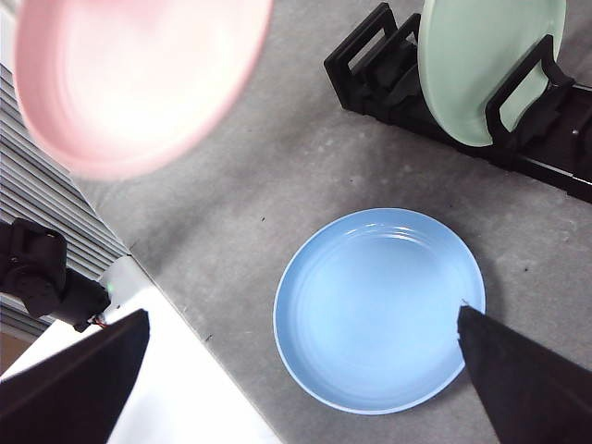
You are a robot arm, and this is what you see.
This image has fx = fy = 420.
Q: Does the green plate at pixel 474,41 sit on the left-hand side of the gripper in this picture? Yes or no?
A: no
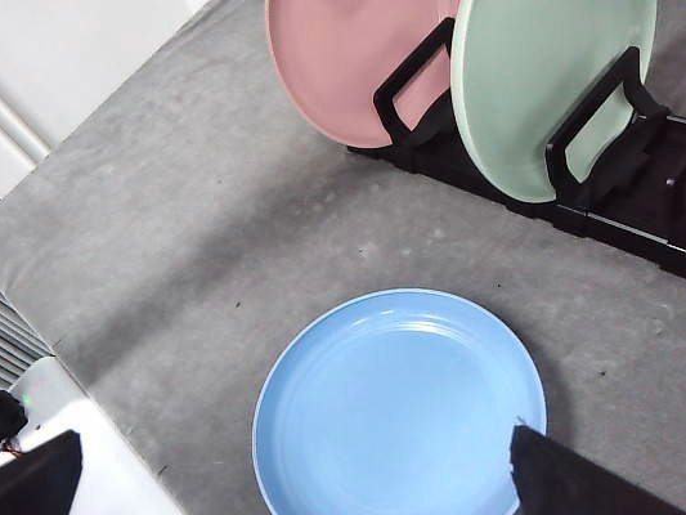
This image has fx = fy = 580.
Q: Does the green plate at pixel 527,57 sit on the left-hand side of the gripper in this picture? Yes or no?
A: no
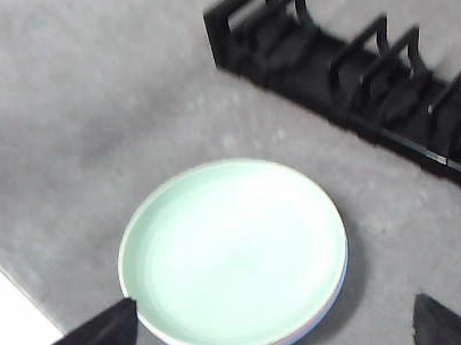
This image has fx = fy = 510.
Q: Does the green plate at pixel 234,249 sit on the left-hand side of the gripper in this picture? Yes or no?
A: yes
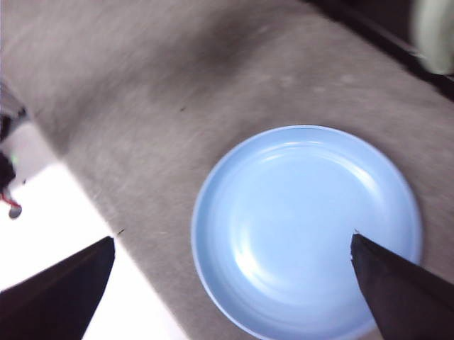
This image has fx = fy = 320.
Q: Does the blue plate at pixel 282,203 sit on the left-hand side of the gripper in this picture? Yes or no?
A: no
